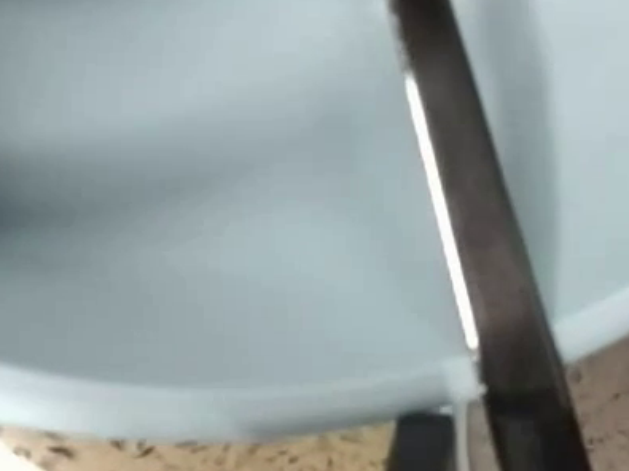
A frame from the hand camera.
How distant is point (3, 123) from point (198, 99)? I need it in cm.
2.8cm
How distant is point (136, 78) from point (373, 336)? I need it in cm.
5.5cm
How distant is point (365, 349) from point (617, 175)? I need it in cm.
4.4cm
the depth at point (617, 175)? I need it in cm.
16.4cm
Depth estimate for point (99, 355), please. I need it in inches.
5.6in
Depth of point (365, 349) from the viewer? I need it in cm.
15.4cm
